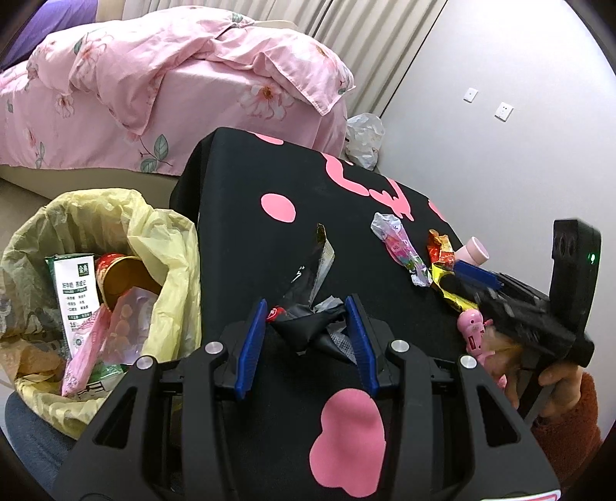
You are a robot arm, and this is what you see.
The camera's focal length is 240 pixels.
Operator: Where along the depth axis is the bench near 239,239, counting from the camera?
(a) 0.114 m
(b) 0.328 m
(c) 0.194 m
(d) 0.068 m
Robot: c
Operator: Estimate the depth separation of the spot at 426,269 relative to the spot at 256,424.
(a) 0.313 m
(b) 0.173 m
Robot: b
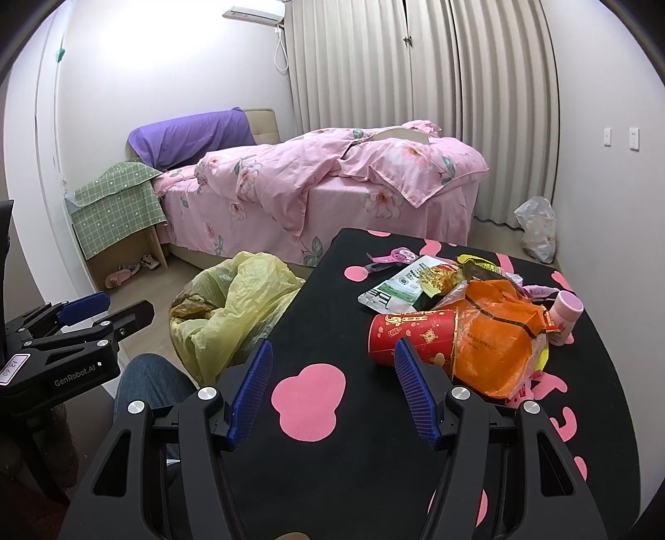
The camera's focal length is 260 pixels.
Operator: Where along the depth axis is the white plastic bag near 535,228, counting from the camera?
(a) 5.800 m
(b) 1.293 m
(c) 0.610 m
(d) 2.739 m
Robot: b
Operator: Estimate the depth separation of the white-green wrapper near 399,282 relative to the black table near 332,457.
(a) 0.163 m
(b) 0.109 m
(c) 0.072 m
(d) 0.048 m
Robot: a
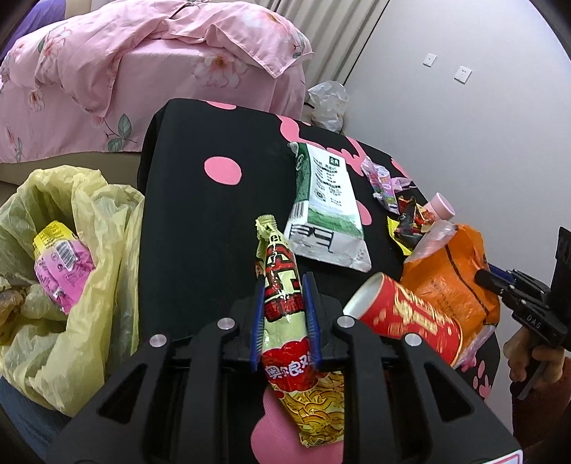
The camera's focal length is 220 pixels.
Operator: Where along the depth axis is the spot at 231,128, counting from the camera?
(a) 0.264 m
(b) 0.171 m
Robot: a
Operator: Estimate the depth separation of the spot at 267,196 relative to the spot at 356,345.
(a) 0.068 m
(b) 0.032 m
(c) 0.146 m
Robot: c
